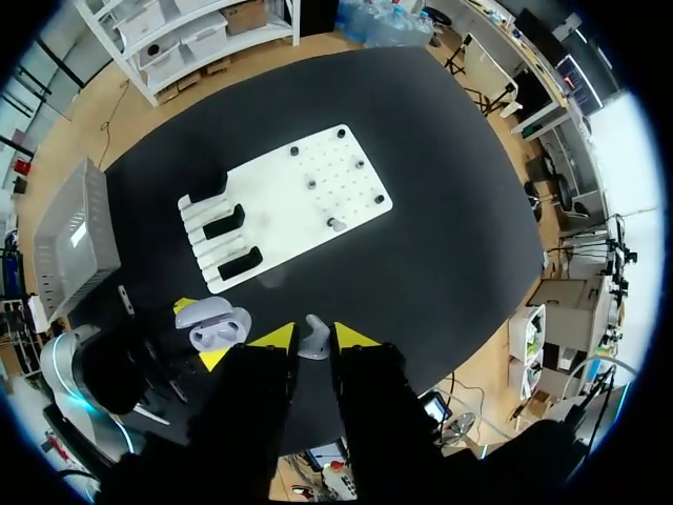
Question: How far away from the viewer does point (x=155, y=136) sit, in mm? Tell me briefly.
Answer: Roughly 297 millimeters.

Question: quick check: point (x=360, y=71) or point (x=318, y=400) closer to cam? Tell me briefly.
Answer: Closer: point (x=318, y=400)

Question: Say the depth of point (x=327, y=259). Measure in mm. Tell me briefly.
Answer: It's roughly 310 millimeters from the lens.

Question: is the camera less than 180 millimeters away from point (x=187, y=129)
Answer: No

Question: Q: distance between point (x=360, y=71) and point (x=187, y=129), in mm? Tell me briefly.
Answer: They're about 350 millimeters apart.

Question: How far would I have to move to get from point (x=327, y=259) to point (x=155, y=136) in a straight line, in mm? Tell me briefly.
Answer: Somewhere around 401 millimeters.

